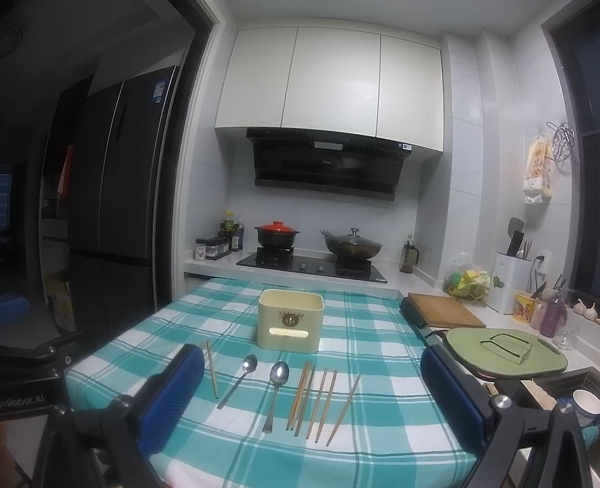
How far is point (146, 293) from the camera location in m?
1.191

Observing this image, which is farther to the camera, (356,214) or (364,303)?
(356,214)

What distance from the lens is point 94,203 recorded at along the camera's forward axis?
120.7cm

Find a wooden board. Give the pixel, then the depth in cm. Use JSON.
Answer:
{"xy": [444, 309], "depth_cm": 81.2}

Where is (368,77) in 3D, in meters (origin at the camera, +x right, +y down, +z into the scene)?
(0.366, -0.936, 1.216)

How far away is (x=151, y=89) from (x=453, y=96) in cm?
162.1

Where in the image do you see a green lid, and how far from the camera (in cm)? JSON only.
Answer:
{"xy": [507, 350], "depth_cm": 45.1}

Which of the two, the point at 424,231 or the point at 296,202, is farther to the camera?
the point at 296,202

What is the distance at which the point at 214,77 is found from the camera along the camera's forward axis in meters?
1.180

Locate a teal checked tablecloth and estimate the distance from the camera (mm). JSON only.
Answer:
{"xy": [358, 460], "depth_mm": 292}

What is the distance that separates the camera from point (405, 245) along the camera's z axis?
5.466 ft

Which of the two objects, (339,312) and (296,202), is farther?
(296,202)

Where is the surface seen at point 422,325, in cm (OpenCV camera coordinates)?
(39.1, 25.5, 74.6)

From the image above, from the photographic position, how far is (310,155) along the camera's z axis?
149.5 cm

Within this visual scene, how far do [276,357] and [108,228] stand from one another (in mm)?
1260

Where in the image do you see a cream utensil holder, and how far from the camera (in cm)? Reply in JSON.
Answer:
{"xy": [289, 322], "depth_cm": 61.7}

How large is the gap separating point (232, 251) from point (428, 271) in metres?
1.189

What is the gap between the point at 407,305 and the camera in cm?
92.3

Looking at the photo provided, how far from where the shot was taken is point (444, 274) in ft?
3.849

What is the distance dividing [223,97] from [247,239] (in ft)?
3.134

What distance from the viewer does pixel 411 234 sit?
64.88 inches
